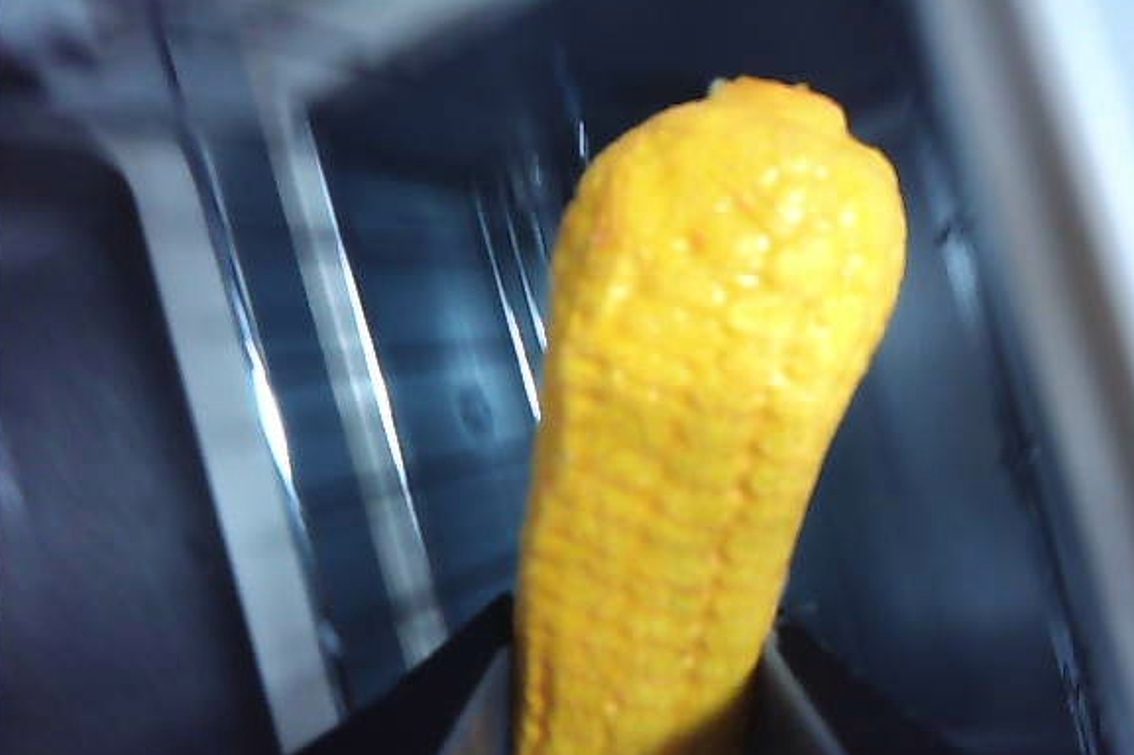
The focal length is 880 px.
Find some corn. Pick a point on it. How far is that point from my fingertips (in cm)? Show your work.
Where the fingertips would meet: pixel (632, 616), depth: about 13.4 cm
Corn: pixel (728, 262), depth: about 8.7 cm
Ahead = object depth - fingertip depth = 8.7 - 13.4 = -4.7 cm
Right of the fingertips: about 0.9 cm
Down from the fingertips: about -4.4 cm
Straight-line distance = sqrt(ahead^2 + right^2 + down^2) = sqrt((-4.7)^2 + 0.9^2 + (-4.4)^2) = 6.5 cm
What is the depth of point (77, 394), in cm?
19.9
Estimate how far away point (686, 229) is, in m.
0.09
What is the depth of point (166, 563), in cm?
20.6
